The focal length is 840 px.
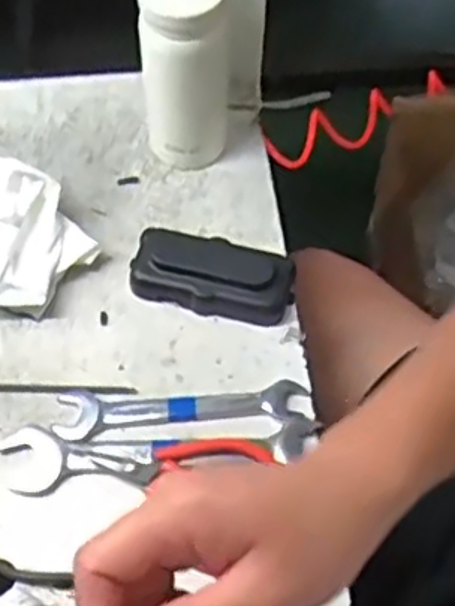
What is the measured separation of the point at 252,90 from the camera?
65.4 centimetres

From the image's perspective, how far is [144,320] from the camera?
56.2 cm

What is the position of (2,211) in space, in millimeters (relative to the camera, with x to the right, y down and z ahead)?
(-145, -58, 553)

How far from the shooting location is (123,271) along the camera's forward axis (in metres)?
0.580

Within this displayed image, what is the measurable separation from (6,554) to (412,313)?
0.392 m

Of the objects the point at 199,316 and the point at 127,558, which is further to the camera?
the point at 199,316

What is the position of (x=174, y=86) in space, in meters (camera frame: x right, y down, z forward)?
(-0.035, -0.140, 0.568)

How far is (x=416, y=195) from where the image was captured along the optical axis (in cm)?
116.2

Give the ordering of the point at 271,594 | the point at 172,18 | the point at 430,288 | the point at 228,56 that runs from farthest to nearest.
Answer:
the point at 430,288, the point at 228,56, the point at 172,18, the point at 271,594

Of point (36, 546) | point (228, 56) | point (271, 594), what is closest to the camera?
point (271, 594)

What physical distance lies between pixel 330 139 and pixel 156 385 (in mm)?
756

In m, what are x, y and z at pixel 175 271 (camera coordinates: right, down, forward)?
(-0.034, -0.020, 0.558)

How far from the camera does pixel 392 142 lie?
3.663ft

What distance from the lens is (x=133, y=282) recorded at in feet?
1.859

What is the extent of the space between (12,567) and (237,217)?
28.2 cm

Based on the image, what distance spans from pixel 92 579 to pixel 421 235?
98.8 centimetres

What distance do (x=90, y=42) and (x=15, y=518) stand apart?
1.171m

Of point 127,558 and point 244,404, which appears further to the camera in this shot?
point 244,404

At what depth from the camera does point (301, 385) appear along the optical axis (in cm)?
53.7

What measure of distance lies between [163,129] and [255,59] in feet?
0.290

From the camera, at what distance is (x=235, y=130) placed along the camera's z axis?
2.165 ft

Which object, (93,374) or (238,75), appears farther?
(238,75)

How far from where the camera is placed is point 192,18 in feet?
1.733
